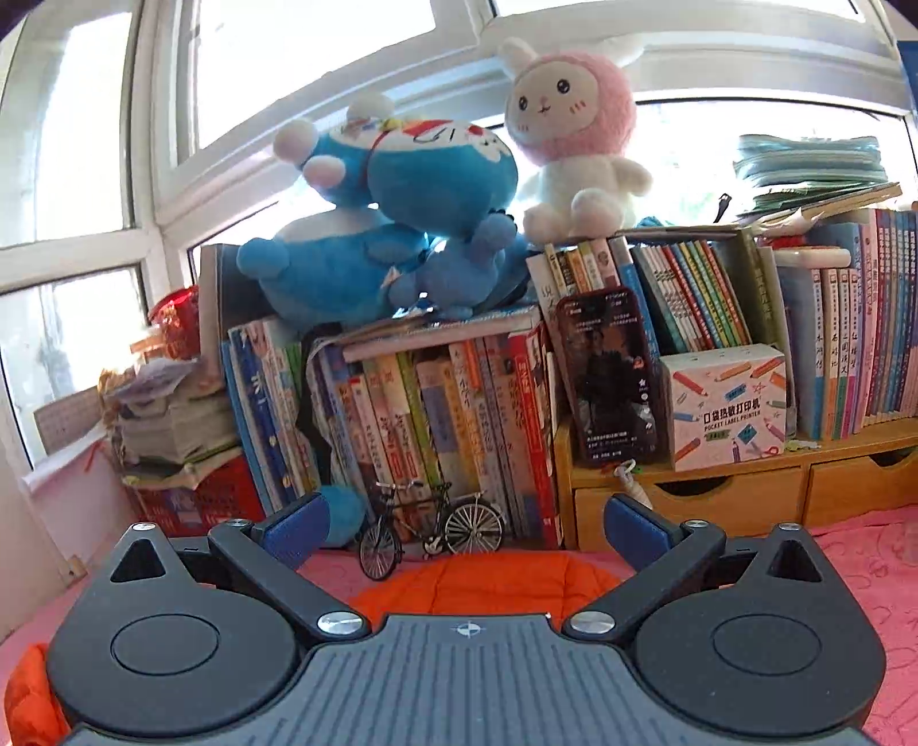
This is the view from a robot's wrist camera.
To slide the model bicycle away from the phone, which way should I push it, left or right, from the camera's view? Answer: left
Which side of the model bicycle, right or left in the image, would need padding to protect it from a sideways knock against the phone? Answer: right
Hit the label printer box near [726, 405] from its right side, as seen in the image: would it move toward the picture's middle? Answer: yes
